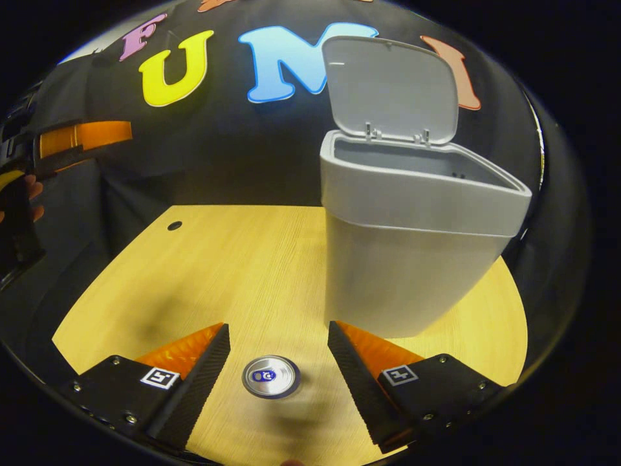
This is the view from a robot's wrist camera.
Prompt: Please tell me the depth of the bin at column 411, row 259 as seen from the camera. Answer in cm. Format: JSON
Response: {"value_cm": 17.6}

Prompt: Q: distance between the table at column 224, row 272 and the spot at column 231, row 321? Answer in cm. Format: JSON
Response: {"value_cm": 13.6}

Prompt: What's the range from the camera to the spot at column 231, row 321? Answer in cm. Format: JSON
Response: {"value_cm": 31.0}

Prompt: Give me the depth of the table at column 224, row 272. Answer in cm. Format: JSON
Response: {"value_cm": 40.6}

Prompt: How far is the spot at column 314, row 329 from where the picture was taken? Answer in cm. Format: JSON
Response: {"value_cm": 30.1}

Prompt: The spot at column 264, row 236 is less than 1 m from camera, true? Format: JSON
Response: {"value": true}

